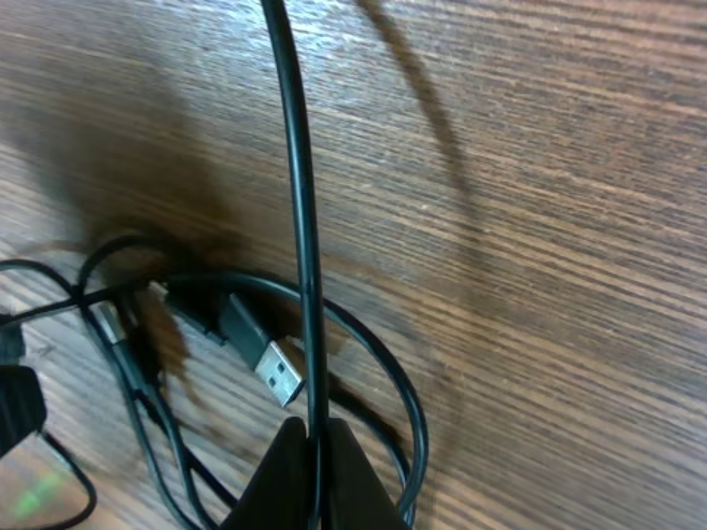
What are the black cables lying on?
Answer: a brown striped surface
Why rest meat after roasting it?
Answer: Resting helps the meat hold on to its juices when it is cut.
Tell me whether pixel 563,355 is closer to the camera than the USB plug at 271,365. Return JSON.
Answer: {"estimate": true}
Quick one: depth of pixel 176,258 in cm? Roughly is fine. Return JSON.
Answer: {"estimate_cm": 13}
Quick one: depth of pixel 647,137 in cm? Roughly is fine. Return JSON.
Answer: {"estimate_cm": 8}
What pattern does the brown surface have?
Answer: It has thin light and dark streaks like wood grain.
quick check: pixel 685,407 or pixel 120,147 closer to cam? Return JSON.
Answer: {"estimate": "pixel 685,407"}
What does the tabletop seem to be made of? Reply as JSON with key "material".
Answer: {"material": "wood"}
